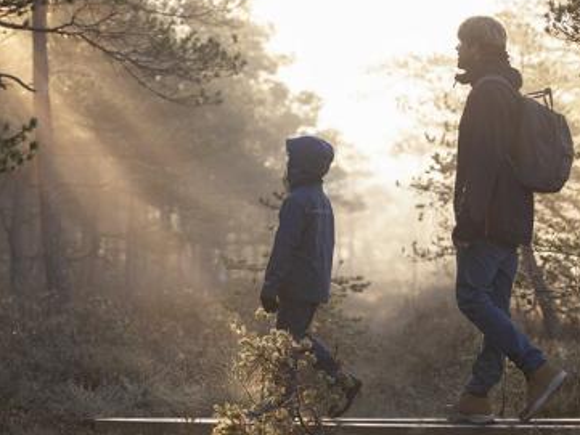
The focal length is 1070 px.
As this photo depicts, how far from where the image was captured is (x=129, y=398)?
1229 centimetres

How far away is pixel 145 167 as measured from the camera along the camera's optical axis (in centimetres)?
3692

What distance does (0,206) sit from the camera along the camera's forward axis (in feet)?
135

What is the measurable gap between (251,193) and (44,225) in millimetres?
27814

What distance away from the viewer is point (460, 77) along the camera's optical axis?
7.76 m

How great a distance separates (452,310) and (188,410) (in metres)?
12.5

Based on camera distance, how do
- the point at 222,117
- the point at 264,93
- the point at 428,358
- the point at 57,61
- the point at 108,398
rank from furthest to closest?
1. the point at 264,93
2. the point at 222,117
3. the point at 57,61
4. the point at 428,358
5. the point at 108,398

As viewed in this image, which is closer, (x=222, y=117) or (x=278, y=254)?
(x=278, y=254)

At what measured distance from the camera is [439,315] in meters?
23.1

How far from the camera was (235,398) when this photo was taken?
12314mm

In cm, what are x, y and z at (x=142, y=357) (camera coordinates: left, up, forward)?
(212, -200, 1540)

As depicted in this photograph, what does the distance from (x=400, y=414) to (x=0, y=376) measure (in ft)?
15.7

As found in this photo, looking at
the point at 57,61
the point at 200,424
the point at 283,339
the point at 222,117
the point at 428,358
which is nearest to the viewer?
the point at 283,339

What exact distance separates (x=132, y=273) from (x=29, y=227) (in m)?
5.22

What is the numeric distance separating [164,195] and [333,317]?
2490 cm

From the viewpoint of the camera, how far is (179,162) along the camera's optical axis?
36881 mm

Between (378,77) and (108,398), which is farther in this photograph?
(378,77)

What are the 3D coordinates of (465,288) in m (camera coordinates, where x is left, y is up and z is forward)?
(-1.25, -0.50, 7.56)

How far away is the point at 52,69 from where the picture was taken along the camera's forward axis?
28768mm

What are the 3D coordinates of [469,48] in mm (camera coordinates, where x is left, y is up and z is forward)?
(-1321, 1238, 7777)

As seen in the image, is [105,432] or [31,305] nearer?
[105,432]

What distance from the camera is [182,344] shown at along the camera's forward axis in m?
18.4

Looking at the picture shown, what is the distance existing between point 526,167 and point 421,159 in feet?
135
